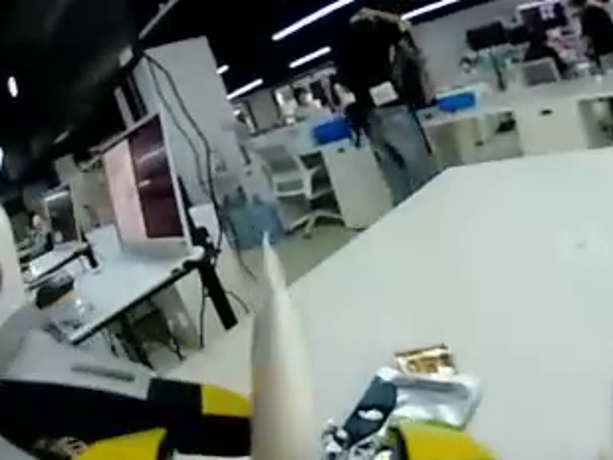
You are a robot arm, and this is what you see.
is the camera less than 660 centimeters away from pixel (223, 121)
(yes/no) Yes
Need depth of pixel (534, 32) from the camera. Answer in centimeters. Approx. 383.4 centimeters
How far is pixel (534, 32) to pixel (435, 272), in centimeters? Approx. 464.8 centimeters
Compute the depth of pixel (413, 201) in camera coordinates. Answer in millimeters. Approx. 1018 millimeters
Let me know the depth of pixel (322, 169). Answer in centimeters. Approx. 349.5 centimeters
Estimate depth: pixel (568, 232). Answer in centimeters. Approx. 55.9 centimeters
